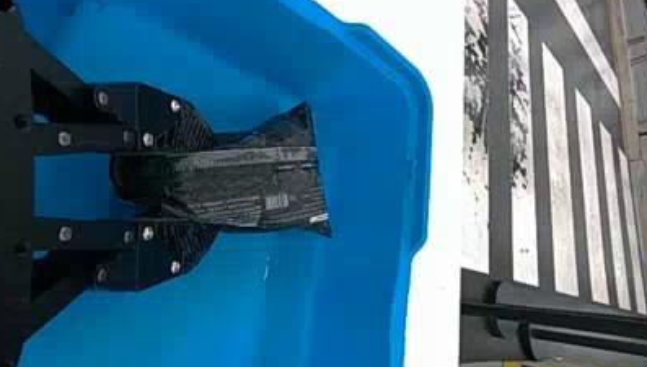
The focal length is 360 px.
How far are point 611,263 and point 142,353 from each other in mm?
4949

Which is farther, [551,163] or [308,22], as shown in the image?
[551,163]

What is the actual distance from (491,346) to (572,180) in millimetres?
2183

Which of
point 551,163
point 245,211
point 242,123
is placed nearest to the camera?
point 245,211

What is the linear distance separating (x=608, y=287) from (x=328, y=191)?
4.57 m

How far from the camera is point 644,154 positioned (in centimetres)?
544.2

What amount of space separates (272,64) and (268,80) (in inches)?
0.65

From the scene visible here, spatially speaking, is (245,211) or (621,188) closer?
(245,211)

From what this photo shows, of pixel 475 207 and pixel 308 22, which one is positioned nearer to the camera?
pixel 308 22

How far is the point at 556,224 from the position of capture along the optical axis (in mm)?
2830

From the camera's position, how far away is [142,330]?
0.18 m

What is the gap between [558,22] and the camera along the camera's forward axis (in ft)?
12.19

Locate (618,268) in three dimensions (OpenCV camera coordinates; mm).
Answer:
(3379, 972, 3957)

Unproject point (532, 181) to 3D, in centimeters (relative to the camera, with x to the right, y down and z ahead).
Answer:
(155.8, -1.2, 260.2)

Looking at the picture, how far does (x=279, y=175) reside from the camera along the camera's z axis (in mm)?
192

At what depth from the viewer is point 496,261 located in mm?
2066

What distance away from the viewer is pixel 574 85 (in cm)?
378.5

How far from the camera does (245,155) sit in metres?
0.17

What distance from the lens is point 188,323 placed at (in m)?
0.20

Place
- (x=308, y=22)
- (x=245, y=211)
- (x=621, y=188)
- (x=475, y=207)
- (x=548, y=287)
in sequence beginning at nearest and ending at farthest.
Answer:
(x=245, y=211) < (x=308, y=22) < (x=475, y=207) < (x=548, y=287) < (x=621, y=188)

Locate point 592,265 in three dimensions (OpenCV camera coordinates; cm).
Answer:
(258.7, 78.5, 332.8)

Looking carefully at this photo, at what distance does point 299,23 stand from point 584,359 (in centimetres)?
368.4

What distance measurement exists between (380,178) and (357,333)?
0.10 meters
